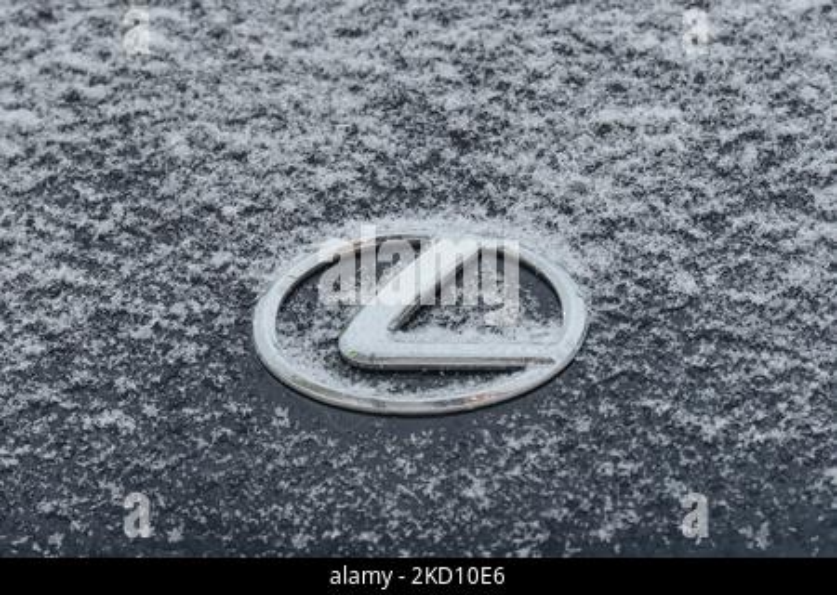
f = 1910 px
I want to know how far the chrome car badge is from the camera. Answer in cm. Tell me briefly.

Depth: 53.9 centimeters.

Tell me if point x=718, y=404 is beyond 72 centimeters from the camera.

No

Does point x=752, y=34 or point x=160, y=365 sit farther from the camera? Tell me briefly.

point x=752, y=34

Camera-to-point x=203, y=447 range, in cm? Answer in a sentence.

That's 52.0 centimeters.

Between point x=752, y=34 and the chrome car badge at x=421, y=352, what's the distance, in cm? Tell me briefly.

About 18.6 centimeters, straight-line.

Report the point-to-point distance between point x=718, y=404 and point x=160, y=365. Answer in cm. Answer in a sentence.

They're about 15.7 centimeters apart.

